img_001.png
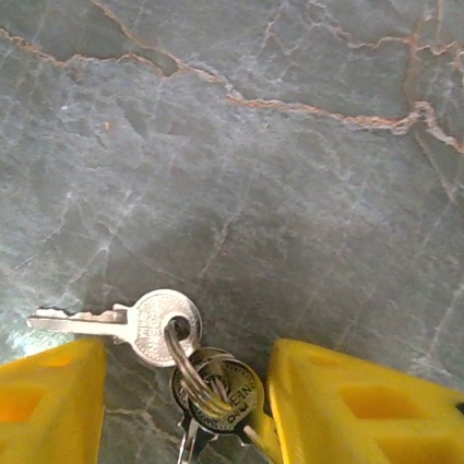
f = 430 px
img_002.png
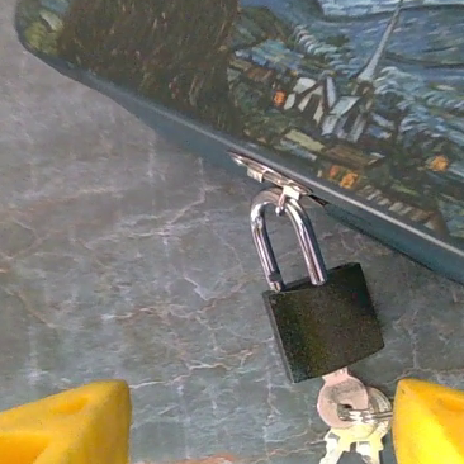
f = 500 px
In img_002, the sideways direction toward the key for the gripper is right.
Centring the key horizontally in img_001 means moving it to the right.
